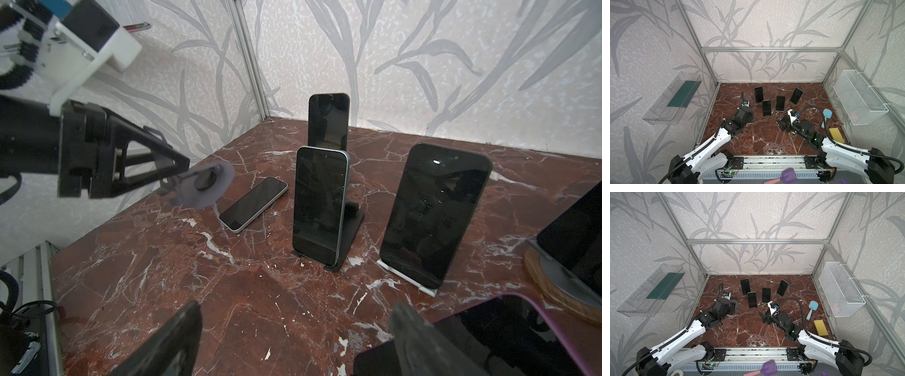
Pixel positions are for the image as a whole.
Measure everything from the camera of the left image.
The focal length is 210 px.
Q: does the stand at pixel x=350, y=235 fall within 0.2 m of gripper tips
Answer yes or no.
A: no
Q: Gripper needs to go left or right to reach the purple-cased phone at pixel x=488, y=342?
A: right
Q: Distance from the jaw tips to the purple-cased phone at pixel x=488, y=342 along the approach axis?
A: approx. 0.007 m
